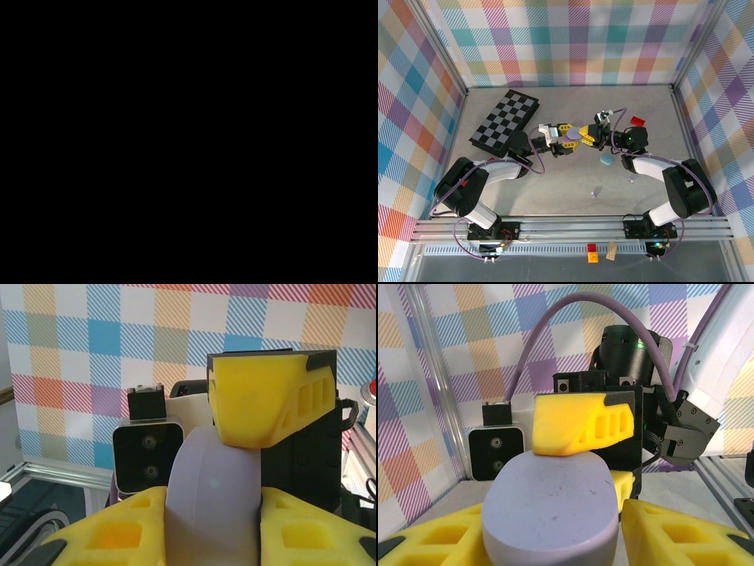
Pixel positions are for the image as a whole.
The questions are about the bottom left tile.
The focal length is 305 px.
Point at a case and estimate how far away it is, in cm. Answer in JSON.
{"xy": [215, 506], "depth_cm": 7.9}
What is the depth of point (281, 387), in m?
0.090
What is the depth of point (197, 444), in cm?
9.3
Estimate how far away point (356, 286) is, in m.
0.642
